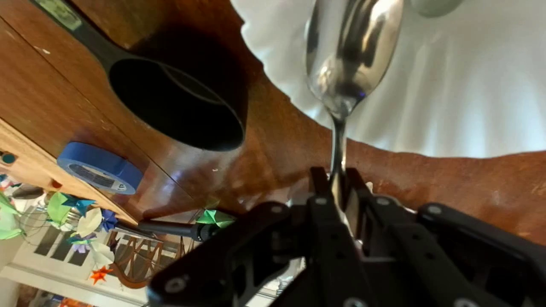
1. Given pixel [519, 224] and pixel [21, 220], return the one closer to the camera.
pixel [519, 224]
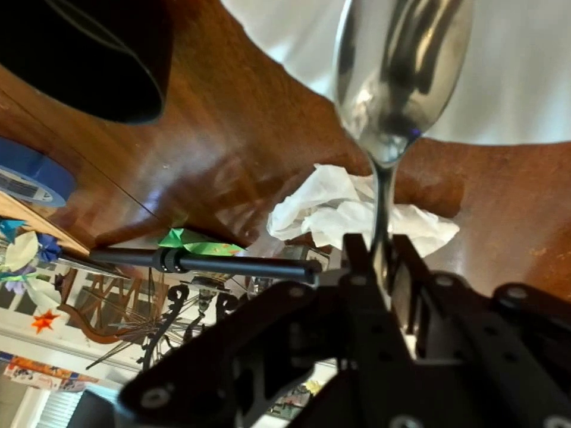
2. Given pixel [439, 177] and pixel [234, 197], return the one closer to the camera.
pixel [439, 177]
